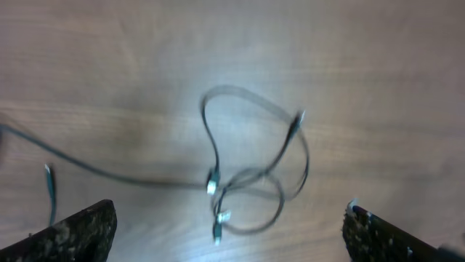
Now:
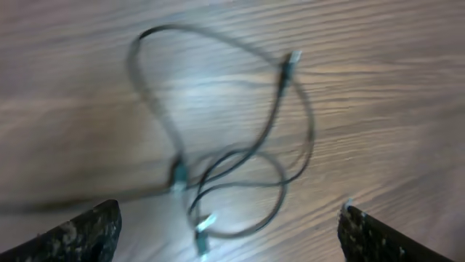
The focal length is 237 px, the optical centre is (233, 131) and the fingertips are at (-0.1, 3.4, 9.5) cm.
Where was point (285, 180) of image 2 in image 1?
[284, 198]
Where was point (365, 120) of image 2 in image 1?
[347, 169]
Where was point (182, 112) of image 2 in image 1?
[222, 140]
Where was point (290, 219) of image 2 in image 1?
[282, 230]
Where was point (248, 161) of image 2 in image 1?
[261, 179]
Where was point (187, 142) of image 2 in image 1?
[221, 160]
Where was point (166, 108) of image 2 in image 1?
[212, 135]
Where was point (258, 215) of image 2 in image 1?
[260, 220]
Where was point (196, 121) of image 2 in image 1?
[230, 148]
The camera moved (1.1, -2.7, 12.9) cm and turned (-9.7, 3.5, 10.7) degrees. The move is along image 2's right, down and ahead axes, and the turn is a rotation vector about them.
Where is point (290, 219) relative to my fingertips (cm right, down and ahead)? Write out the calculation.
In image 1: (282, 230)
Lens distortion: small
Corrected for the turn = (282, 230) rotated by (9.7, -3.5, -10.7) degrees = (278, 176)
Shift in y = 176 - 219 = -43 px
Pixels from centre = 176 - 131 = 45 px
Depth = (focal length * move down - pixels from centre * move ahead) / shift = (237 * (-2.7) - 45 * 12.9) / (-43) = (-639.9 - 580.5) / (-43) = -1220.4 / (-43) = 28.4 cm
Right of the camera = (x - centre x) * depth / focal length = (290 - 233) * 28.4 / 237 = 6.8 cm
Down from the camera = (y - centre y) * depth / focal length = (219 - 131) * 28.4 / 237 = 10.5 cm
From the fingertips = (right, down, depth) - fingertips = (6.8, 10.5, 28.4) - (-0.1, 3.4, 9.5) = (6.9, 7.1, 18.9) cm
Is that point where the fingertips would close? no
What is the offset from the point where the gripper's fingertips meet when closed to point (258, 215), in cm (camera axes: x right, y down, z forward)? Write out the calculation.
In image 1: (260, 220)
Lens distortion: small
Corrected for the turn = (260, 220) rotated by (9.7, -3.5, -10.7) degrees = (256, 172)
Shift in y = 172 - 215 = -43 px
Pixels from centre = 172 - 131 = 41 px
Depth = (focal length * move down - pixels from centre * move ahead) / shift = (237 * (-2.7) - 41 * 12.9) / (-43) = (-639.9 - 528.9) / (-43) = -1168.8 / (-43) = 27.2 cm
Right of the camera = (x - centre x) * depth / focal length = (258 - 233) * 27.2 / 237 = 2.9 cm
Down from the camera = (y - centre y) * depth / focal length = (215 - 131) * 27.2 / 237 = 9.6 cm
From the fingertips = (right, down, depth) - fingertips = (2.9, 9.6, 27.2) - (-0.1, 3.4, 9.5) = (3.0, 6.2, 17.7) cm
Is that point where the fingertips would close? no
